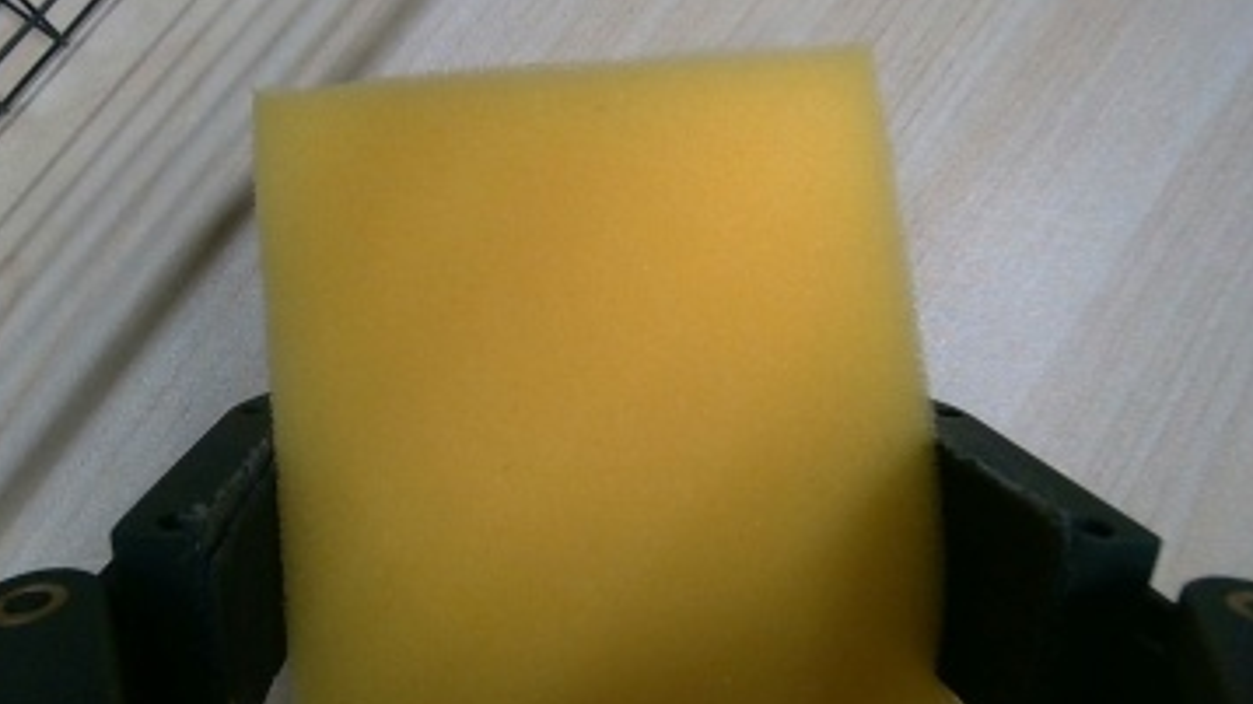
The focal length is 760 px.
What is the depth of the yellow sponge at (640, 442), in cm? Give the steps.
Actual size ≈ 7.0 cm
Endpoints: (280, 466), (926, 423)
Size in the image = √((926 − 280)² + (466 − 423)²) = 647 px
Depth = focal length × actual size / size in the image = 760 × 7.0 / 647 = 8.2 cm
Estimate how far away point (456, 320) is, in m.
0.079
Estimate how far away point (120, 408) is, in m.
0.108
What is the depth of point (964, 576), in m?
0.078
